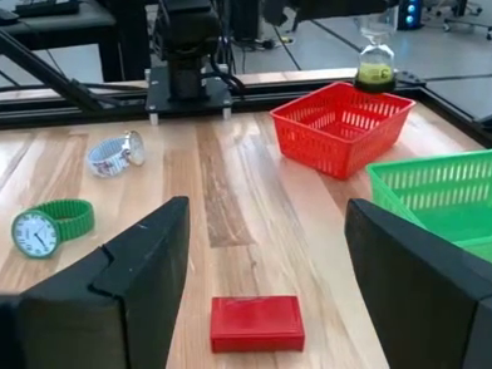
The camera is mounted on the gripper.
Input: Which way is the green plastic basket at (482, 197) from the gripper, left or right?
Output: right
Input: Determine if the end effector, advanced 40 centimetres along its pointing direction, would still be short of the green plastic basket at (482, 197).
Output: no
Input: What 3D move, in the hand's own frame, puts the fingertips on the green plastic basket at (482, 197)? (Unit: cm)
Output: right 23.5 centimetres, down 13.2 centimetres and forward 25.7 centimetres
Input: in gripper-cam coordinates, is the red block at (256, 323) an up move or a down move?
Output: down
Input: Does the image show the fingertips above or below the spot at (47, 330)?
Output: above
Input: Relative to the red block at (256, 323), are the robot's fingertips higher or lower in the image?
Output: higher
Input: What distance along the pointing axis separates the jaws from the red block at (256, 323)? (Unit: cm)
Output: 11.9 centimetres
